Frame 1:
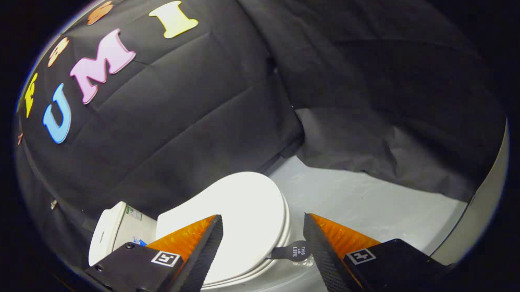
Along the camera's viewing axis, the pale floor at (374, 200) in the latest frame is 56.3 cm out.
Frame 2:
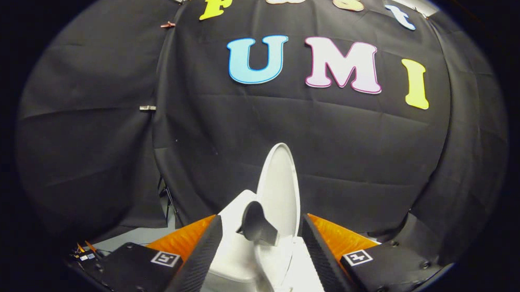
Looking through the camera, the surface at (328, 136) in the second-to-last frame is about 82.5 cm away.
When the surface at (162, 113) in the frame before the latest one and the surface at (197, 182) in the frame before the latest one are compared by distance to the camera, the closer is the surface at (162, 113) in the frame before the latest one.
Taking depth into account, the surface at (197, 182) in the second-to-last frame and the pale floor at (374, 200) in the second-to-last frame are 83.9 cm apart.
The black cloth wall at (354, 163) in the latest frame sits 70.3 cm from the camera.
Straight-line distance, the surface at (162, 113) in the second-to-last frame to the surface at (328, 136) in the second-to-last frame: 79.0 cm.
